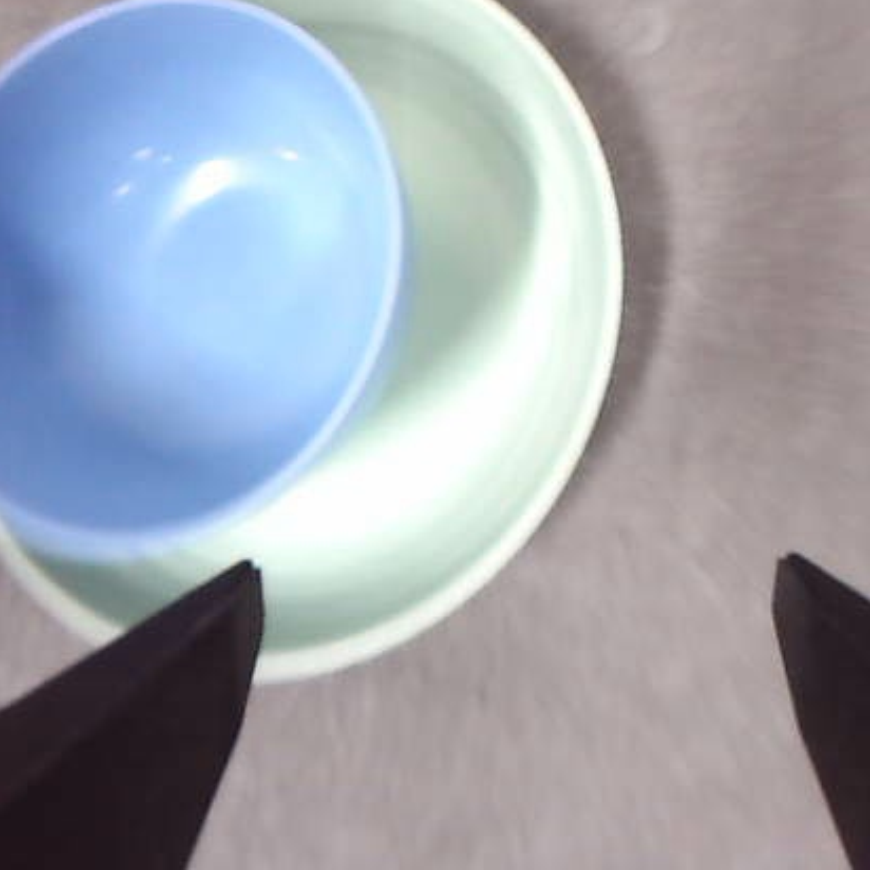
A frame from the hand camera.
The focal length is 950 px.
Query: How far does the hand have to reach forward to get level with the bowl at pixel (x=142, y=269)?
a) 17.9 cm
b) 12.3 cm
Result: a
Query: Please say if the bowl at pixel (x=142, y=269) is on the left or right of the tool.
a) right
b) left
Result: b
